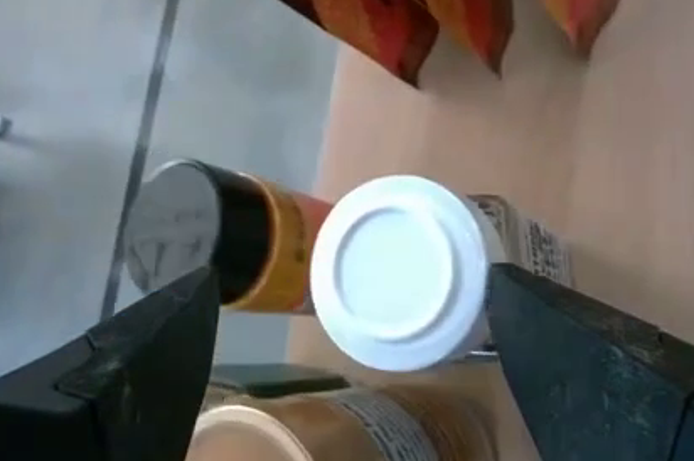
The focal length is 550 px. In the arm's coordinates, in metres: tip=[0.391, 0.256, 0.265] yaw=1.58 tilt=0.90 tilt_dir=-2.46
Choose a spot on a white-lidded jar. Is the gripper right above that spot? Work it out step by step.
White-lidded jar: pixel (396, 273)
Spot straight below the gripper: (390, 294)
Gap right in the image ≈ 0.002 m
Gap up in the image ≈ 0.004 m
Image right, in the arm's axes = (cos(yaw), sin(yaw)) = (cos(1.58), sin(1.58)) = (-0.009, 1.000)
Image up, in the arm's axes = (-sin(yaw), cos(yaw)) = (-1.000, -0.009)
Move = gap right × image right + gap up × image up = 0.002 × (-0.009, 1.000) + 0.004 × (-1.000, -0.009) = (-0.004, 0.002) m
New position = tip + move = (0.391, 0.256) + (-0.004, 0.002) = (0.387, 0.258) m
Distance to move = √((-0.004)² + 0.002²) = 0.004 m
Lined up (within 0.02 m)? 0.004 < 0.02, so yes
